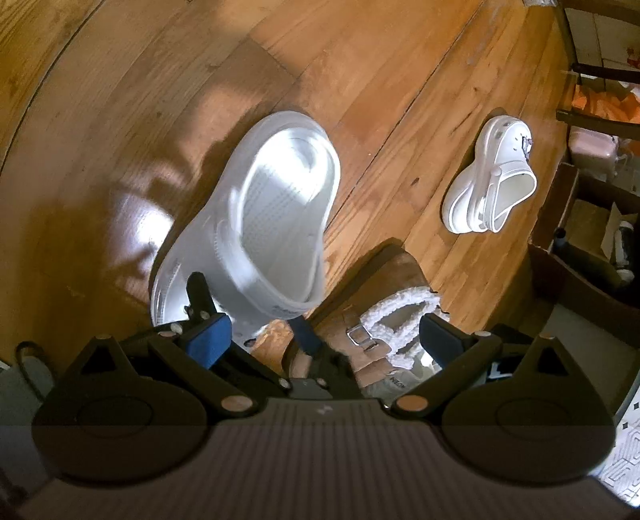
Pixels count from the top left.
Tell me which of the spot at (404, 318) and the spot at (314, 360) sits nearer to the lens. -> spot at (314, 360)
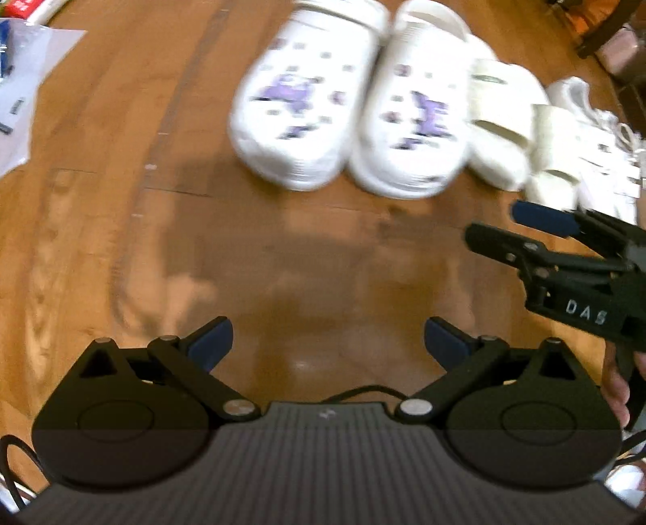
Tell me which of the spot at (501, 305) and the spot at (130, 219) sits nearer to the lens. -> spot at (130, 219)
